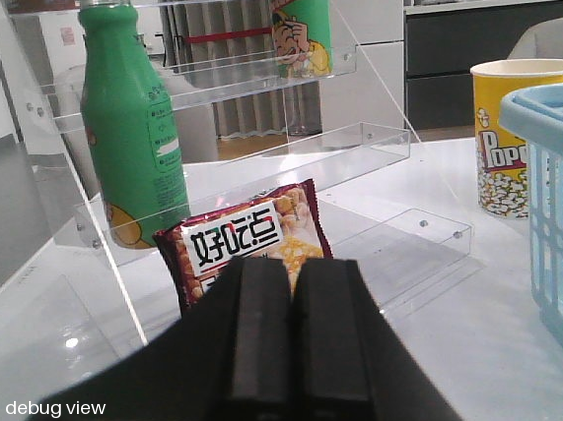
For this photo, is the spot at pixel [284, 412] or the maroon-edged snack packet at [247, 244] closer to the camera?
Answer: That would be the spot at pixel [284, 412].
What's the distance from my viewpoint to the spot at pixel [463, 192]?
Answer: Its depth is about 68.0 cm.
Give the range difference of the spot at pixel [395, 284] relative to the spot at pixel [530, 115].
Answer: About 16.9 cm further away.
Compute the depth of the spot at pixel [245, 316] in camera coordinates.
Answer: I'd say 9.0 cm.
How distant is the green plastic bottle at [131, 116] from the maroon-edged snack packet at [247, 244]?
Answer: About 12.6 cm apart.
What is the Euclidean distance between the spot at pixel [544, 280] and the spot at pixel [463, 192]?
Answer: About 30.6 cm.
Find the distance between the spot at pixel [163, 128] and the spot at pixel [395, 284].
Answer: I'd say 27.2 cm.
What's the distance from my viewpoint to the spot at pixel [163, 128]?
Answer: Its depth is about 36.3 cm.
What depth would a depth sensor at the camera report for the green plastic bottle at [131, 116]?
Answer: Roughly 34.6 cm.
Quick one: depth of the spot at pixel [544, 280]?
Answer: Depth: 38.9 cm.
